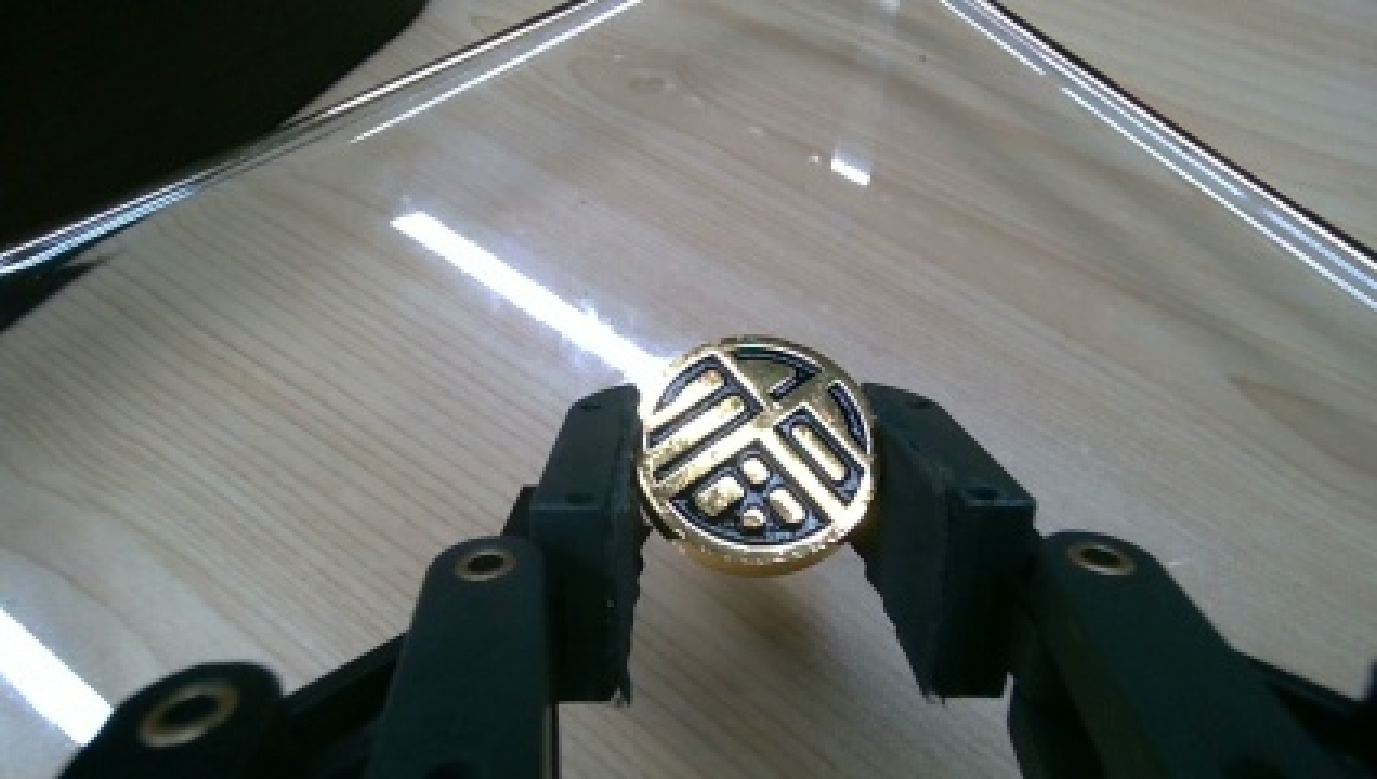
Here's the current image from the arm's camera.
| sensor-to-round gold-and-black knob distance (centimeters) | 9 |
| the round gold-and-black knob est. width (centimeters) | 3 |
